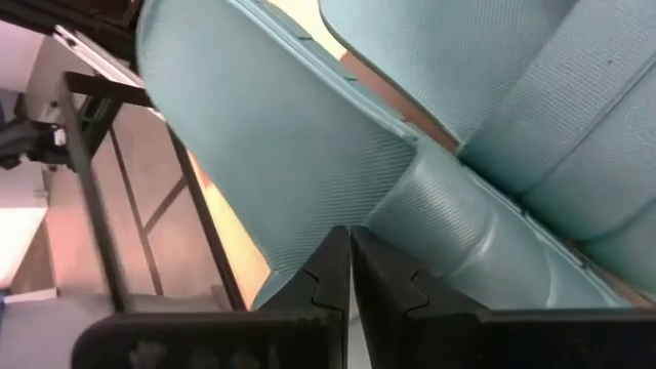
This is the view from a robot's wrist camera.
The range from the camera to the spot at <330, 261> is 7.8 cm.
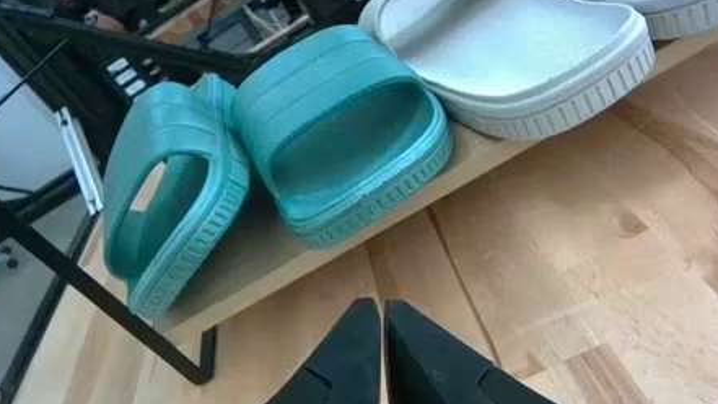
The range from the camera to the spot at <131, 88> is 71.5 cm.
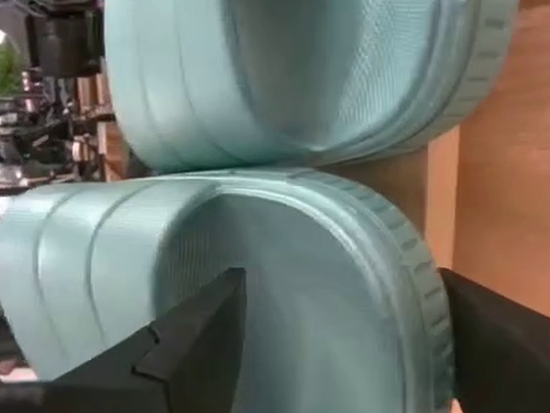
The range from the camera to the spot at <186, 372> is 6.4 cm.
